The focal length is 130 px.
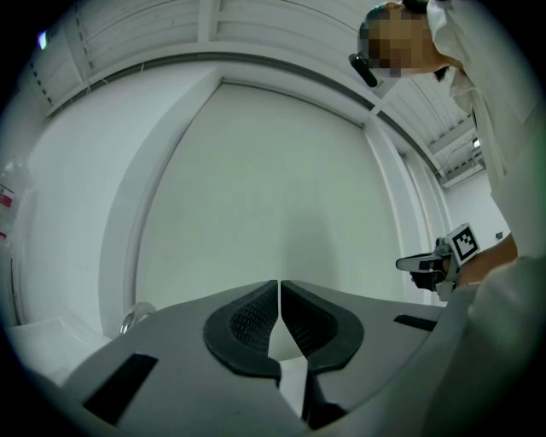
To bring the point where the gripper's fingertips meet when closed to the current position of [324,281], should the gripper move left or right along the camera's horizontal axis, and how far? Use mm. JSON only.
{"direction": "right", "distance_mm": 206}

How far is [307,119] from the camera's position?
863mm

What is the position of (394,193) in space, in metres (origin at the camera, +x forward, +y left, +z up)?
(0.837, -0.997, 0.200)

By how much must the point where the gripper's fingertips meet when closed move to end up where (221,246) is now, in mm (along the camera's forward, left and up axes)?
(330, 202, -52)

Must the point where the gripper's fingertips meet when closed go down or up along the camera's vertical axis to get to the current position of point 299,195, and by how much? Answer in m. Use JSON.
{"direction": "up", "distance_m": 0.159}

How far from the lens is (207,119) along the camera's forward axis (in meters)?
0.61

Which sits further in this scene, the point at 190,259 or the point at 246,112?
the point at 246,112

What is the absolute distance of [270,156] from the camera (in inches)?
24.77

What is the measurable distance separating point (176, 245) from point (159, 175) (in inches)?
12.97

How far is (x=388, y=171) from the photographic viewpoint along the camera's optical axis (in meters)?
0.89

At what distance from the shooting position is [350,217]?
2.135 ft

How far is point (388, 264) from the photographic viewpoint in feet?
2.12

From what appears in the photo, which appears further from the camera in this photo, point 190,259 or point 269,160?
point 269,160

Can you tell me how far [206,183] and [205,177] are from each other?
32 mm

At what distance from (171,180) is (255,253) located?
1.552ft

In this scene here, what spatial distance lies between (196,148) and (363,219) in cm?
99.0

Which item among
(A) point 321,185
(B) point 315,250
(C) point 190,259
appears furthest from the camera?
(A) point 321,185

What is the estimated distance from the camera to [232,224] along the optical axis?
1.559ft

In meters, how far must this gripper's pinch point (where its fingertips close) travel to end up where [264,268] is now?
0.38

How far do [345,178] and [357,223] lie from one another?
29.1 cm

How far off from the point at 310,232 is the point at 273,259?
0.658 feet

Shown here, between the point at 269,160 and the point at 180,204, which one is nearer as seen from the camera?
the point at 180,204

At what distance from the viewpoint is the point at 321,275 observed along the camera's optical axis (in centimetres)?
50.6

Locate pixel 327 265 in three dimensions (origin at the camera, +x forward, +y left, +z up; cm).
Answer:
(52.6, -23.0, -21.5)

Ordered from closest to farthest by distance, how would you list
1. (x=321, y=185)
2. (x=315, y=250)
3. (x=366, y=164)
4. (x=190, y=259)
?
(x=190, y=259) → (x=315, y=250) → (x=321, y=185) → (x=366, y=164)

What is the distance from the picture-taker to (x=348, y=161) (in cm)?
81.7

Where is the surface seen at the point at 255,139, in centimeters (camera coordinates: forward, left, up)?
(64.3, 10.7, 42.9)
